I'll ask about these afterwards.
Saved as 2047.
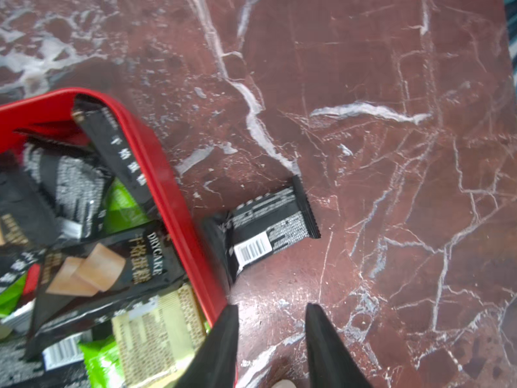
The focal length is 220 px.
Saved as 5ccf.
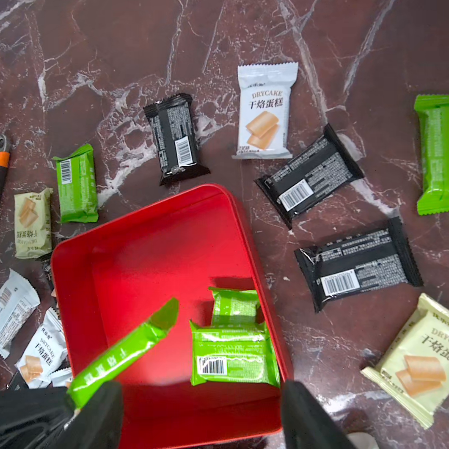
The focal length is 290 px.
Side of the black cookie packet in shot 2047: left.
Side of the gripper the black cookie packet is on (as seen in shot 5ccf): right
